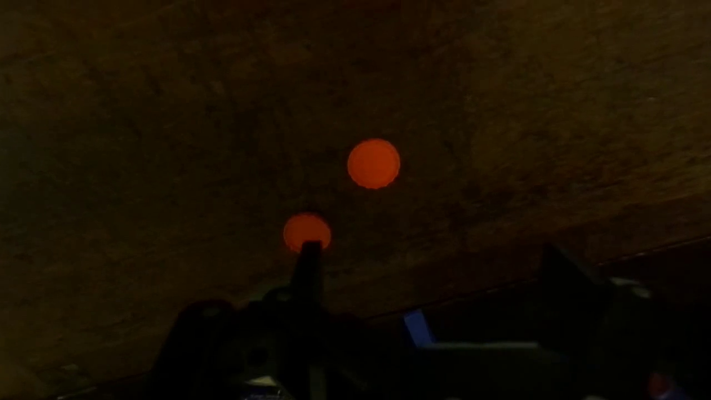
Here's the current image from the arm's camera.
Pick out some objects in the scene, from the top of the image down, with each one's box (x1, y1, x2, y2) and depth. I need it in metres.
orange bottle cap: [347, 138, 400, 189], 0.243 m
blue plastic object: [403, 309, 435, 347], 0.314 m

